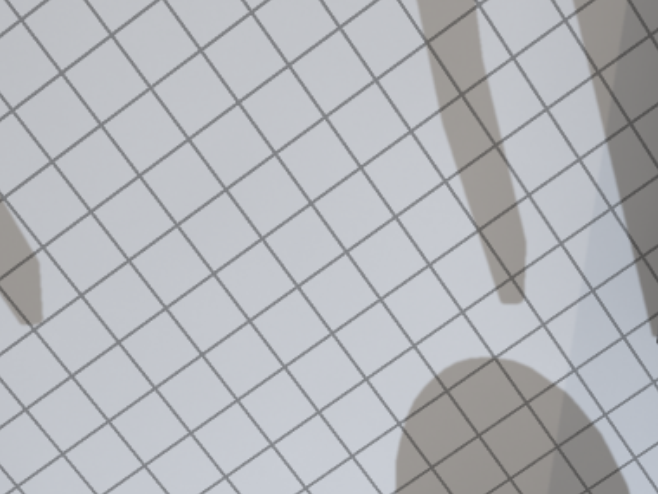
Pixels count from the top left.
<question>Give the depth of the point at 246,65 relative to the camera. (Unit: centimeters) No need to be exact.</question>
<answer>It's 13 cm away.</answer>
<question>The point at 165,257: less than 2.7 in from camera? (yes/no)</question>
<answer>no</answer>
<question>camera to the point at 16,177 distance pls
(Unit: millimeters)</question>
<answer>126 mm, roughly.</answer>
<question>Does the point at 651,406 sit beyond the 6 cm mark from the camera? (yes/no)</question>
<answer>yes</answer>
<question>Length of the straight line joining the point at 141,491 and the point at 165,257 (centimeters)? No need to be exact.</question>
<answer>Estimated: 5 cm.</answer>
